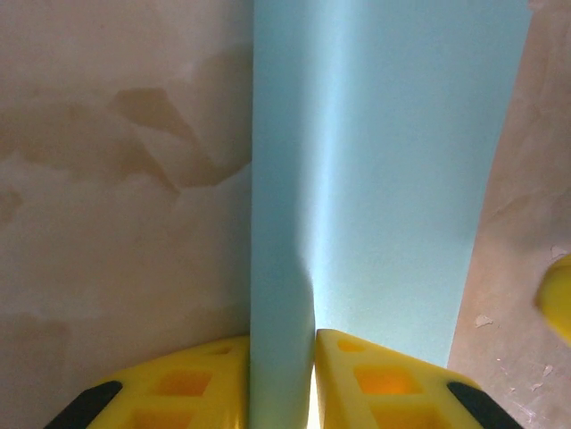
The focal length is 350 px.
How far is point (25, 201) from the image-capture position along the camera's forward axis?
0.06 meters

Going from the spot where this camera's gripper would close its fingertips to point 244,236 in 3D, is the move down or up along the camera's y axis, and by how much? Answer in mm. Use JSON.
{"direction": "up", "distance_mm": 30}

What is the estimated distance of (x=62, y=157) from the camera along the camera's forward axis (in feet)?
0.20

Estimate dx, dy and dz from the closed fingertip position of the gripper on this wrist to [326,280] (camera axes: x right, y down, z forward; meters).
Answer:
(0.012, -0.018, 0.000)

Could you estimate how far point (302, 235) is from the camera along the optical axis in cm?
8.0

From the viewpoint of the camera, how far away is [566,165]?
0.14m

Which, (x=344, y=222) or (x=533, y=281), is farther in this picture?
(x=533, y=281)

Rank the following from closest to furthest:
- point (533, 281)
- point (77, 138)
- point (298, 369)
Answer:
point (77, 138) < point (298, 369) < point (533, 281)

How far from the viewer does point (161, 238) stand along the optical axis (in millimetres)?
73

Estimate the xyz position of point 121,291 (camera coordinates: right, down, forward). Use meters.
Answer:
(-0.033, 0.015, 0.072)

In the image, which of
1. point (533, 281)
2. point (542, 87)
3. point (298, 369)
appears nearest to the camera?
point (298, 369)

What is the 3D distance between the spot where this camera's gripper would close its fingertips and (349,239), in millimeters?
33

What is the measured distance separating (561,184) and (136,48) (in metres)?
0.16

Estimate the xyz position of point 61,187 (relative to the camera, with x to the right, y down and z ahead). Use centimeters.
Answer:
(-3.9, -0.5, 6.3)

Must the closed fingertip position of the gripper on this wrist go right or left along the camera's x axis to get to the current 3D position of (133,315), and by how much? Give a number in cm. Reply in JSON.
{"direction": "left", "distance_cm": 3.2}

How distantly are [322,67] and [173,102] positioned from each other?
33 millimetres

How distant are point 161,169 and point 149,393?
0.04m

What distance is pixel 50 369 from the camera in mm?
69

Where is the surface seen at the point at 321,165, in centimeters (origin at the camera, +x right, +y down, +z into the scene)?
(1.0, -1.2, 8.3)

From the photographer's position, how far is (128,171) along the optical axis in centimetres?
6.7

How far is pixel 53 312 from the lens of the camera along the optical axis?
6.7cm

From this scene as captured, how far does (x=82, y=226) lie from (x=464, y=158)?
0.351 feet

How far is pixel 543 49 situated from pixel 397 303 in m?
0.10

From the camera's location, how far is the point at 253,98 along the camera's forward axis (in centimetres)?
7.4

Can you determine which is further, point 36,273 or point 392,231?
point 392,231

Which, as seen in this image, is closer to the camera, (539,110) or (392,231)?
(392,231)
